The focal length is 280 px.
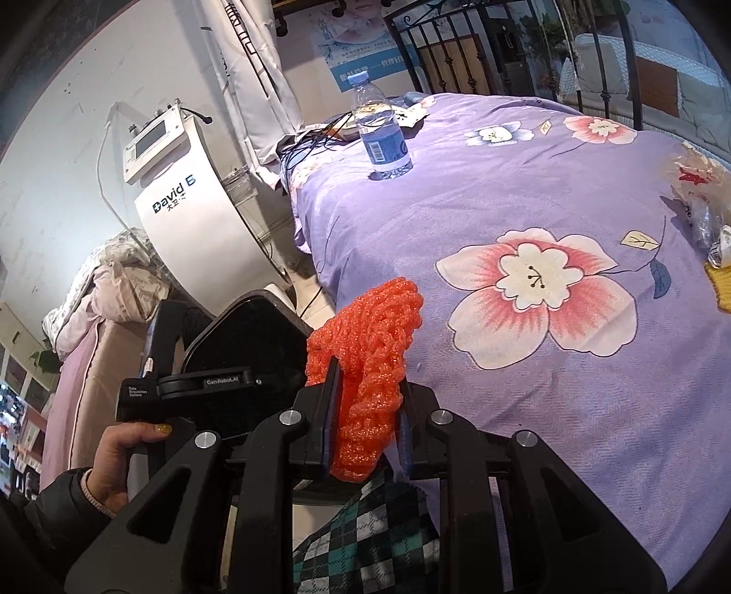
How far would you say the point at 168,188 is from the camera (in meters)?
0.775

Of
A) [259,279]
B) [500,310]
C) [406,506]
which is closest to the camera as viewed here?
[500,310]

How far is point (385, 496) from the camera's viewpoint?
22.0 cm

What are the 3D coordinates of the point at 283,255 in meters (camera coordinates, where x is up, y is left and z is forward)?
(0.228, 0.474, 1.536)

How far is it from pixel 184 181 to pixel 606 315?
1.116 m

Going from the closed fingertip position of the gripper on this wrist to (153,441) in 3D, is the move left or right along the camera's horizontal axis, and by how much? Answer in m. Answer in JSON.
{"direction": "left", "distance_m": 0.165}

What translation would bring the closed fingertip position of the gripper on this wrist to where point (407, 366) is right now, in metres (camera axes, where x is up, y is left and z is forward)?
(-0.014, -0.028, 0.064)

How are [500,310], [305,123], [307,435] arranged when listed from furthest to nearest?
1. [305,123]
2. [500,310]
3. [307,435]

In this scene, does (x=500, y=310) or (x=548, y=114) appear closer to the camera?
(x=500, y=310)

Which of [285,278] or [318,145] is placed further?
[285,278]

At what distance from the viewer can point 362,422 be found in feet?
0.286

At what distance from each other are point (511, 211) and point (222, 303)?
3.565 ft

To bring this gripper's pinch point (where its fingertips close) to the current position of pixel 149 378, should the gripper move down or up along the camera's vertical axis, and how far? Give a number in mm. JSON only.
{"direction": "down", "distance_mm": 27}

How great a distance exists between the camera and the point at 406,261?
0.256 m

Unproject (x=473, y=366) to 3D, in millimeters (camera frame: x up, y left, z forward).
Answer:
(-46, -68, 168)

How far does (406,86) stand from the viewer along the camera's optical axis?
1286 mm

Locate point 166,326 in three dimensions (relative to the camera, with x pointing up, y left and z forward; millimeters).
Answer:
(-27, 172, 197)

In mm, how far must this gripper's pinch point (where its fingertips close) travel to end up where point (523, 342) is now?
106

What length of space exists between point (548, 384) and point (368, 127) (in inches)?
16.02

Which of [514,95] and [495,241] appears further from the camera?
[514,95]

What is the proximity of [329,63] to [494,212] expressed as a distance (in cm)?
141.0

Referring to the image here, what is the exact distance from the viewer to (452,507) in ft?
0.143

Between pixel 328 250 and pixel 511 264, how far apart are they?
26.9 centimetres

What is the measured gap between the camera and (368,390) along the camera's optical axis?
90mm

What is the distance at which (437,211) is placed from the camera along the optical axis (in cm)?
28.8

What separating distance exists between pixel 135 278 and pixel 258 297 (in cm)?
94.2

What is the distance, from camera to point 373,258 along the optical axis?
0.931 ft
